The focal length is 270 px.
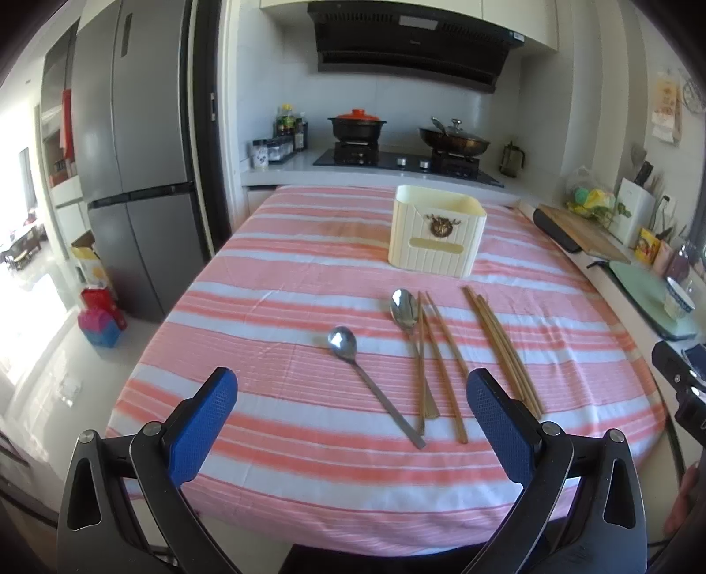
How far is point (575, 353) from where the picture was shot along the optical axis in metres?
0.324

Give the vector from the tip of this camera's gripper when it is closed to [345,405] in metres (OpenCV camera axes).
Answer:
(-0.006, 0.086, 0.143)

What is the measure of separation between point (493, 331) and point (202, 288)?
0.473m

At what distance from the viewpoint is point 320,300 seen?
40.9cm

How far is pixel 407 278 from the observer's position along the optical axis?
1.518 ft

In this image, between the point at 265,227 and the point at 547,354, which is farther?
the point at 265,227

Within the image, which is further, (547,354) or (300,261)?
(300,261)

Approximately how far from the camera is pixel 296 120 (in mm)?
1122

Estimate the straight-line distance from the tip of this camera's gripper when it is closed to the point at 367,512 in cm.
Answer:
16.6

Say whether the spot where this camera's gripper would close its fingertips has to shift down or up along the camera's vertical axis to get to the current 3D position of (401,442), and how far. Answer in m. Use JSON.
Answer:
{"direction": "down", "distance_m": 0.114}

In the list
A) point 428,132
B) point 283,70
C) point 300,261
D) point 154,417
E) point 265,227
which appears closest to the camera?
point 154,417

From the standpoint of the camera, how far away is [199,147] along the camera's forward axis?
722 mm

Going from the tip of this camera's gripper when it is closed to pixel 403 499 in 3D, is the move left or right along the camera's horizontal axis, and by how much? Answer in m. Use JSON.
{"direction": "right", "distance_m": 0.047}

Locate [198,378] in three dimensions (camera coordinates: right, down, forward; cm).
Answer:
(-18.4, 10.4, 28.2)

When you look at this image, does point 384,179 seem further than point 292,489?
Yes

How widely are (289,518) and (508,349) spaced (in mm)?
342

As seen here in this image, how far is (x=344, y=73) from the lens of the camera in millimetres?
1045

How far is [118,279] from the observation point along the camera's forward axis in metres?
1.150

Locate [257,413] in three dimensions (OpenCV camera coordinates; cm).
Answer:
(-9.9, 12.8, 25.6)

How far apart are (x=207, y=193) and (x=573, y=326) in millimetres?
1104

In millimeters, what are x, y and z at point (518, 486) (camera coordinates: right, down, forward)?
(170, 196, 183)

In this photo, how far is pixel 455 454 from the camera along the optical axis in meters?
0.223

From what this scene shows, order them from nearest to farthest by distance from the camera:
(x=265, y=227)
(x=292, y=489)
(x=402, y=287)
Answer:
(x=292, y=489) → (x=402, y=287) → (x=265, y=227)

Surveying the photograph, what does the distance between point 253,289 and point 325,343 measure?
0.165 m

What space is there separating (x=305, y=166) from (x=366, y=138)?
0.309 m

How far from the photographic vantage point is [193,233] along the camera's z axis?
940 millimetres

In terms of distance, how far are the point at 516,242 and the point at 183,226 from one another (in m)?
1.157
